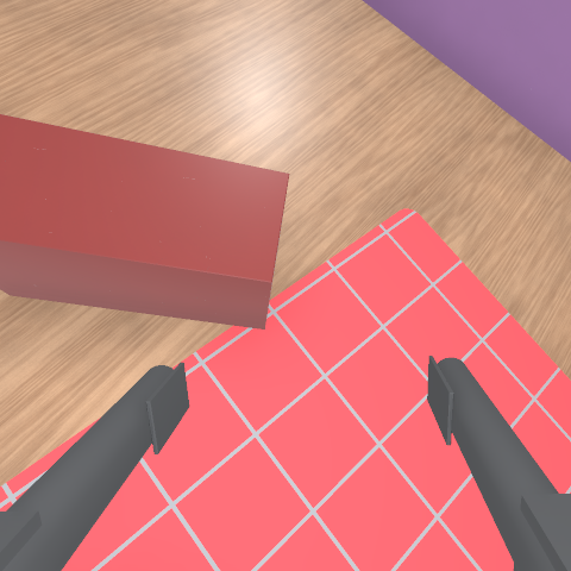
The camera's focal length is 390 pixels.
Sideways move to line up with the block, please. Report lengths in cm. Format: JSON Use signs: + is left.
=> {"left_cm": 7.7}
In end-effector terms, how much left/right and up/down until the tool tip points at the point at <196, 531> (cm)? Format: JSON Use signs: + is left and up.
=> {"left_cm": 5.8, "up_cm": -10.0}
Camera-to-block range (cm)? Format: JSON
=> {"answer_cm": 15.5}
